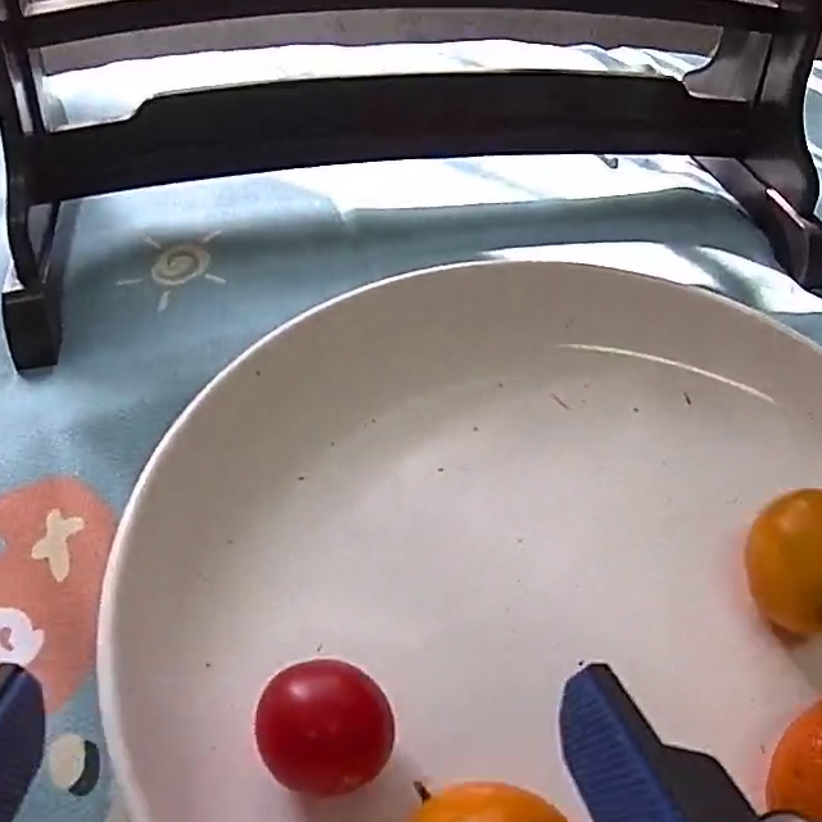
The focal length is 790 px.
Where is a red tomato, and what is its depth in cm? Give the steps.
Location: (324, 726)
Opposite edges: (259, 755), (387, 701)
Size in pixels = sqrt((387 - 259)^2 + (755 - 701)^2) = 139 px
Real size: about 3.0 cm
Distance from the camera = focal length * real size / size in pixels = 790 * 3.0 / 139 = 17.1 cm
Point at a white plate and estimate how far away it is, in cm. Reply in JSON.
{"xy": [555, 418], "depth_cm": 24.6}
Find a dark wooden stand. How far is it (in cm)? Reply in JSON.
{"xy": [401, 122], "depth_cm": 30.8}
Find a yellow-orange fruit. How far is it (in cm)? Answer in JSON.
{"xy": [805, 561], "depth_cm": 17.6}
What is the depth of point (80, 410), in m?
0.255
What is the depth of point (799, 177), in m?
0.297
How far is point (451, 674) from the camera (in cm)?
19.1
